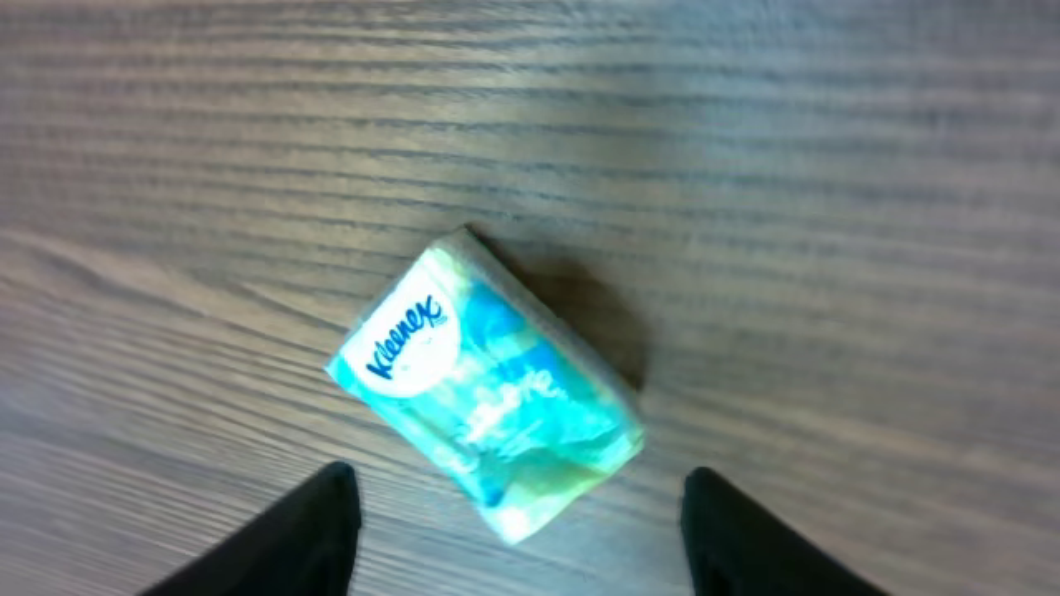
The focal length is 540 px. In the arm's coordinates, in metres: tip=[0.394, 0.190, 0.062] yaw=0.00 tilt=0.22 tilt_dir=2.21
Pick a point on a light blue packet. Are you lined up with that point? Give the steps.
Light blue packet: pixel (461, 361)
Where the gripper would land: (546, 398)
Gap right in the image ≈ -0.022 m
Gap up in the image ≈ 0.008 m
Image right, in the arm's axes = (cos(yaw), sin(yaw)) = (cos(0.00), sin(0.00)) = (1.000, 0.000)
Image up, in the arm's axes = (-sin(yaw), cos(yaw)) = (0.000, 1.000)
Move = gap right · image right + gap up · image up = -0.022 · (1.000, 0.000) + 0.008 · (0.000, 1.000) = (-0.022, 0.008) m
Goal = tip + move = (0.394, 0.190) + (-0.022, 0.008) = (0.372, 0.198) m
Length of the move = √((-0.022)² + 0.008²) = 0.023 m
Lined up (within 0.02 m)? 0.023 ≥ 0.02, so no
